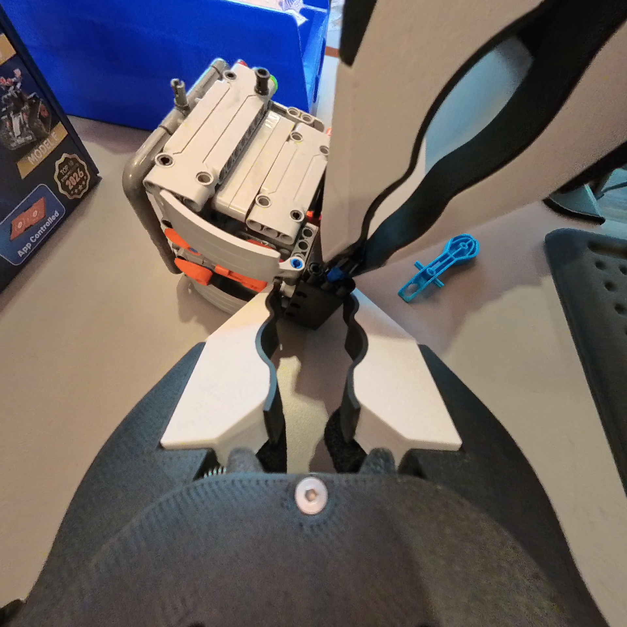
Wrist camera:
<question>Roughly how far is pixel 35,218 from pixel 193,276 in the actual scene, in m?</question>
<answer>Roughly 0.125 metres in a straight line.</answer>
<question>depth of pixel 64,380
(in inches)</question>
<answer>It's roughly 6.0 inches from the lens.</answer>
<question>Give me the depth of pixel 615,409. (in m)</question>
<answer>It's roughly 0.182 metres from the lens.</answer>
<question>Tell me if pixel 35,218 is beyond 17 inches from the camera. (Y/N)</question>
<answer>N</answer>
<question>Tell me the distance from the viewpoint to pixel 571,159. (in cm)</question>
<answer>The depth is 6.1 centimetres.</answer>
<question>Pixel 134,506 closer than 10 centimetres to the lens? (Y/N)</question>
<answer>Y</answer>
